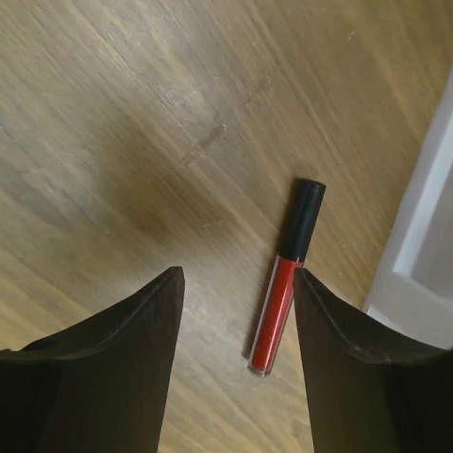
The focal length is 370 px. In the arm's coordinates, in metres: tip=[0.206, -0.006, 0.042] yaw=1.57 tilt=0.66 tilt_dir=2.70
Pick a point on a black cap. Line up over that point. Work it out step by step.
Black cap: pixel (298, 231)
Spot straight below the gripper: (220, 253)
Gap right in the image ≈ 0.035 m
Gap up in the image ≈ 0.011 m
Image right, in the arm's axes = (cos(yaw), sin(yaw)) = (cos(1.57), sin(1.57)) = (0.001, 1.000)
Image up, in the arm's axes = (-sin(yaw), cos(yaw)) = (-1.000, 0.001)
Move = gap right · image right + gap up · image up = 0.035 · (0.001, 1.000) + 0.011 · (-1.000, 0.001) = (-0.011, 0.035) m
New position = tip + move = (0.206, -0.006) + (-0.011, 0.035) = (0.195, 0.029) m
Length of the move = √((-0.011)² + 0.035²) = 0.037 m
Lined up already (within 0.02 m)? 0.037 ≥ 0.02, so no
